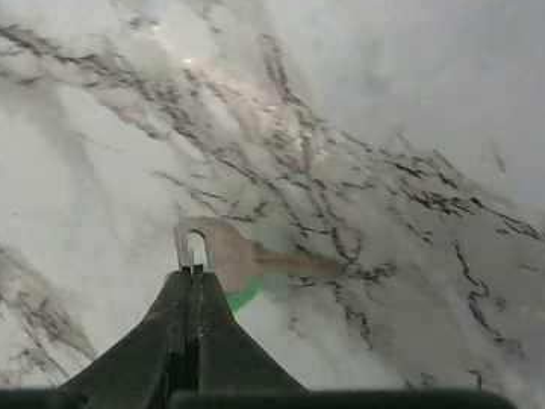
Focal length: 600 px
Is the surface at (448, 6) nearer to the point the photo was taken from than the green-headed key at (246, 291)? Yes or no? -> Yes
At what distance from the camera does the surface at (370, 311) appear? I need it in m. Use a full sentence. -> Looking through the camera, the surface at (370, 311) is about 0.183m away.
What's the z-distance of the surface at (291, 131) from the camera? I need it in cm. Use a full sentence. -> The z-distance from the camera to the surface at (291, 131) is 18.0cm.
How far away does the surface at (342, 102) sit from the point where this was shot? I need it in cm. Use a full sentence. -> From the lens, the surface at (342, 102) is about 17.0cm away.
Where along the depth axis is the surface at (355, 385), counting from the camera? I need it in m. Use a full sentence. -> The estimated depth of the surface at (355, 385) from the camera is 0.192m.
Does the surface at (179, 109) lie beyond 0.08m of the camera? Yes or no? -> Yes
